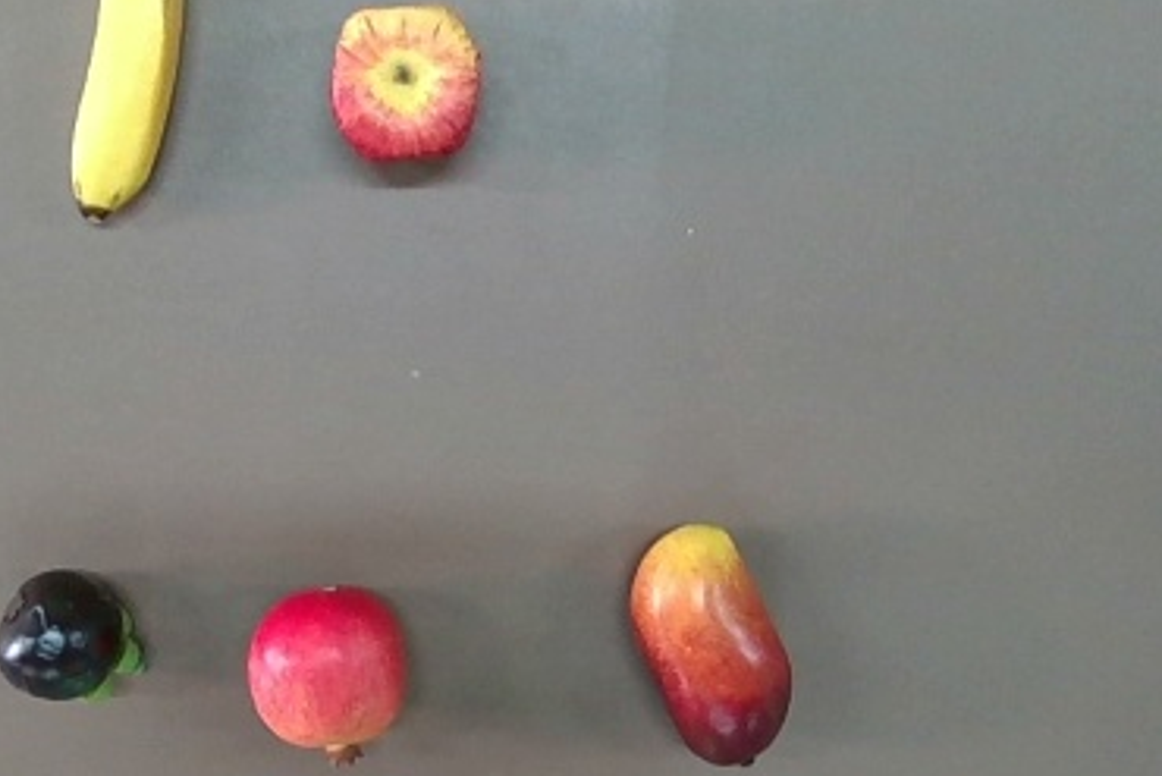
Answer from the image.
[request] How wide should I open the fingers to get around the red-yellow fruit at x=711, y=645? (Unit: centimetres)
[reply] 6.0 centimetres
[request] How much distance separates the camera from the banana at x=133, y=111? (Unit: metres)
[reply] 0.534 metres
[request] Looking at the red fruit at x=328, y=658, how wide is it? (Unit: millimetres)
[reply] 72 millimetres
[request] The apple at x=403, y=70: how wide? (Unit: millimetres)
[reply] 62 millimetres
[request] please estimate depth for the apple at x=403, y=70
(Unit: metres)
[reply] 0.504 metres
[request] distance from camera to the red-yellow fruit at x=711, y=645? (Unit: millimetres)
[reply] 566 millimetres
